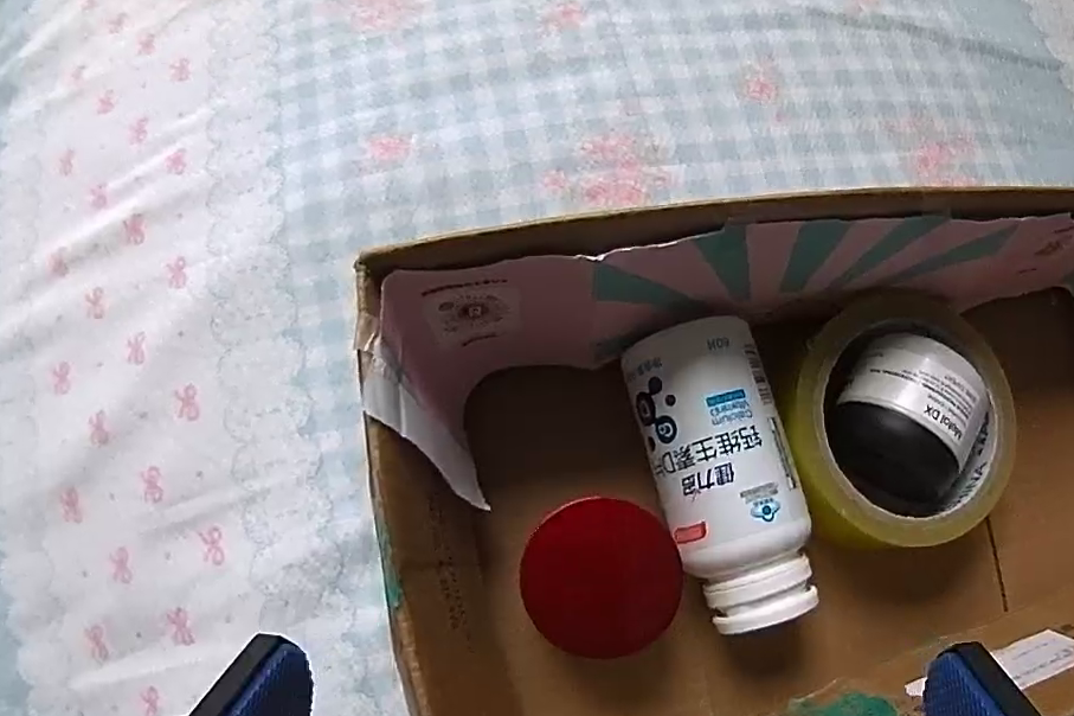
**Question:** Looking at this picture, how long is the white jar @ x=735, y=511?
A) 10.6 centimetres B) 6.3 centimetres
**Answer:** A) 10.6 centimetres

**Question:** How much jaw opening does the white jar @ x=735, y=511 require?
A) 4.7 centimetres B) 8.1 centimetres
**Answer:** A) 4.7 centimetres

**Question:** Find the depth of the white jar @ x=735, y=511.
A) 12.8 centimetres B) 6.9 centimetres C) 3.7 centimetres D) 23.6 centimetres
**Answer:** D) 23.6 centimetres

